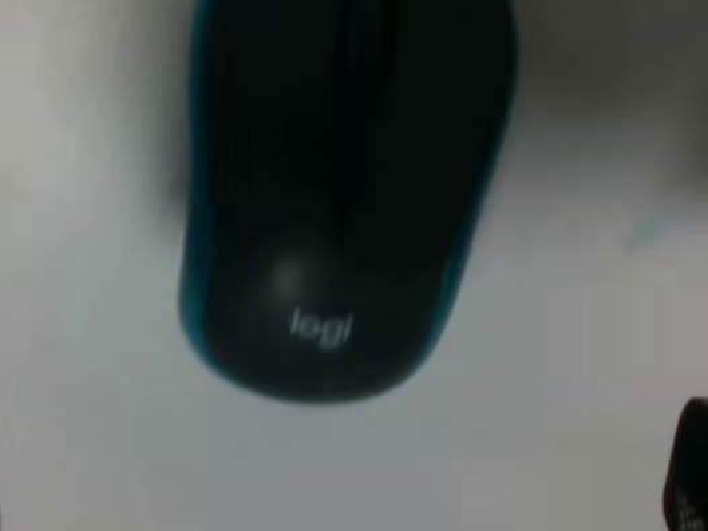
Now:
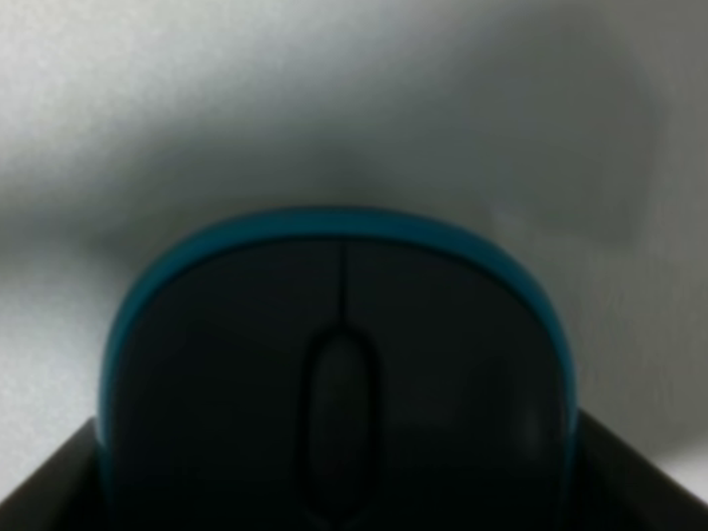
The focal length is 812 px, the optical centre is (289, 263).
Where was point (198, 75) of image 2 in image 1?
out of view
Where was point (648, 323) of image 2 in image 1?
[571, 28]
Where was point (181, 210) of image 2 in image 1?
out of view
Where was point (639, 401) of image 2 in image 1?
[558, 97]
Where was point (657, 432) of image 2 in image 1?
[568, 126]
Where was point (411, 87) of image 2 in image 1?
out of view
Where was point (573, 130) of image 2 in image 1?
out of view
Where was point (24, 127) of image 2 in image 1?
out of view
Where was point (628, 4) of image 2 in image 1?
out of view
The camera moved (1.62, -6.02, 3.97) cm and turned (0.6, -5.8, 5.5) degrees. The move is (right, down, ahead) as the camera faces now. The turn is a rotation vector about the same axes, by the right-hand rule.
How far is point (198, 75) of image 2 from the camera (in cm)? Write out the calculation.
Match in image 1: out of view, so can't triangulate
Estimated depth ≈ 10.5 cm
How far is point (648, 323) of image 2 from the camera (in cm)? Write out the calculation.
Match in image 1: (571, 28)
Lens distortion: small
Corrected for the turn = (571, 28) rotated by (-0.6, 5.8, -5.5) degrees = (641, -3)
Shift in y = -3 - 323 = -326 px
Pixels from centre = -3 - 263 = -266 px
Depth = (focal length * move down - pixels from centre * move ahead) / shift = (812 * (-6.02) - (-266) * 3.97) / (-326) = (-4888.24 - (-1056.02)) / (-326) = -3832.22 / (-326) = 11.8 cm
